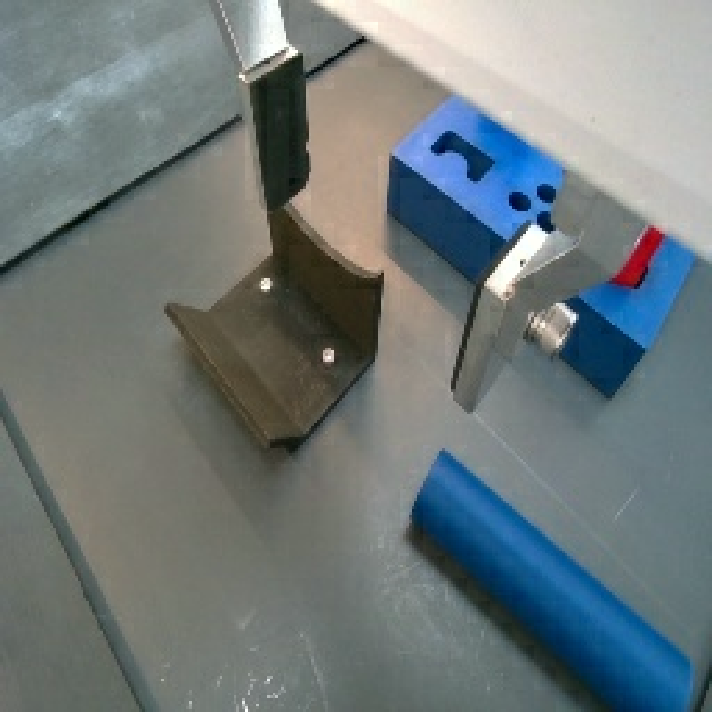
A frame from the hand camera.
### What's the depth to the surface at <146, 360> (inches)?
13.4 in

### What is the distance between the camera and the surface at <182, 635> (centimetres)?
25.6 cm

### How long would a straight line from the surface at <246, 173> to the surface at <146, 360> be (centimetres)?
18.1 cm

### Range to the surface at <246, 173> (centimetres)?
43.8 cm

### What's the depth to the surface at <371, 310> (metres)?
0.305 m

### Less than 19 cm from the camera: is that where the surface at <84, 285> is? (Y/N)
N

